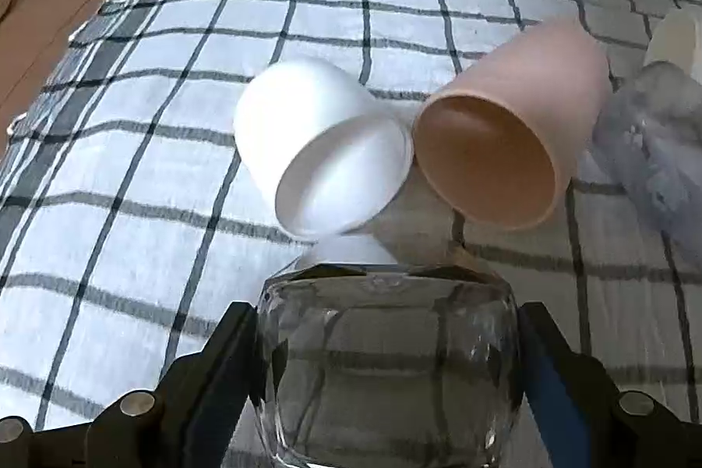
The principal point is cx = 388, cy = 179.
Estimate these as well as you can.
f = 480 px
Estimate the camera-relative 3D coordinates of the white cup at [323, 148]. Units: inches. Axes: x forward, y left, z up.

(7.1, 0.9, 0.6)

